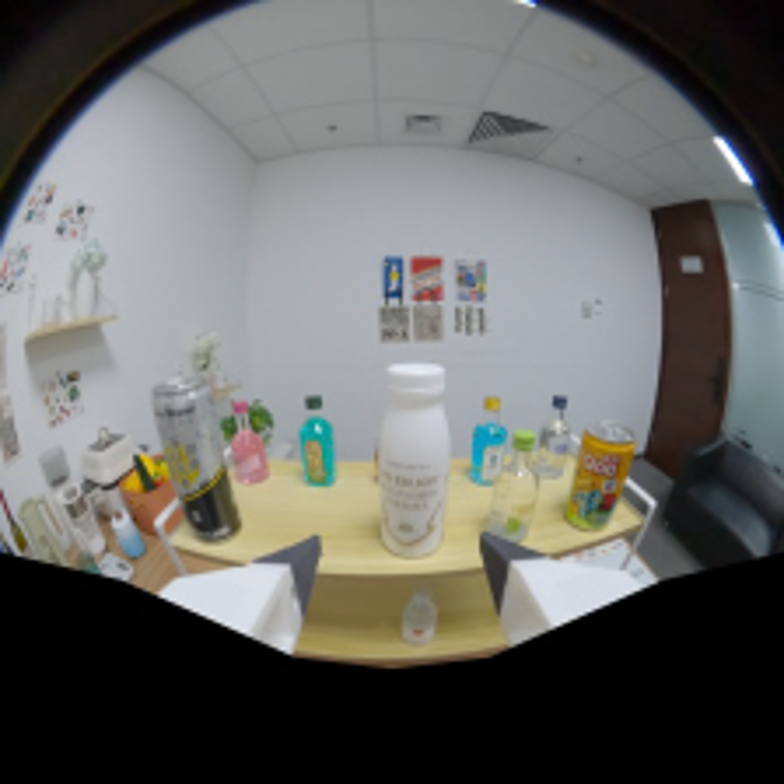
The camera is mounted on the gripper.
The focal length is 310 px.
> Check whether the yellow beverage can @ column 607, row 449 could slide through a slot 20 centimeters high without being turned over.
yep
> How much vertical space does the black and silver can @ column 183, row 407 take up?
I'd say 14.2 centimeters.
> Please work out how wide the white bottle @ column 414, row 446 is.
4.8 centimeters or so.
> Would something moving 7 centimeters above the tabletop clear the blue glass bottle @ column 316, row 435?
nope
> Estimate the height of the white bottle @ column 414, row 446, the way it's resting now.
Its top is 14.8 centimeters up.
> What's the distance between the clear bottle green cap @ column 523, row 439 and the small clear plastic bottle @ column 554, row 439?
Just about 13.4 centimeters.
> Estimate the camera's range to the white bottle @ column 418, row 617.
It's about 25.6 centimeters away.
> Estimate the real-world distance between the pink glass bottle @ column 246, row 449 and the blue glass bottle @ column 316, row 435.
roughly 9.0 centimeters
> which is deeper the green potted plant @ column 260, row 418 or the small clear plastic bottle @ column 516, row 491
Looks like the green potted plant.
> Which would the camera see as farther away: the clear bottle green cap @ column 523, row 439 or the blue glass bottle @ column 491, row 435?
That's the blue glass bottle.
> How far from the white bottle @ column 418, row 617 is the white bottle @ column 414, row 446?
Around 20.8 centimeters, point to point.
